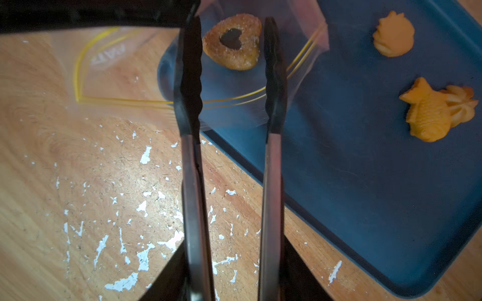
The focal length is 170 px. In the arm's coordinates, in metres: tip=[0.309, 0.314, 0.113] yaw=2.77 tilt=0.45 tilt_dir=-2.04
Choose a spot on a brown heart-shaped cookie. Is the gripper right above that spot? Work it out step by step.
Brown heart-shaped cookie: pixel (233, 41)
Spot straight below the gripper: (232, 193)
Error right in the picture: about -0.001 m
Error up in the picture: about 0.148 m
Picture right, in the arm's axes = (cos(yaw), sin(yaw)) = (cos(2.77), sin(2.77)) = (-0.932, 0.363)
Picture up, in the arm's axes = (-sin(yaw), cos(yaw)) = (-0.363, -0.932)
Move = error right * picture right + error up * picture up = -0.001 * (-0.932, 0.363) + 0.148 * (-0.363, -0.932) = (-0.053, -0.138) m
Goal = tip + move = (0.309, 0.314) + (-0.053, -0.138) = (0.256, 0.176) m
Distance to move = sqrt((-0.053)^2 + (-0.138)^2) = 0.148 m
Lined up (within 0.02 m)? 0.148 >= 0.02, so no
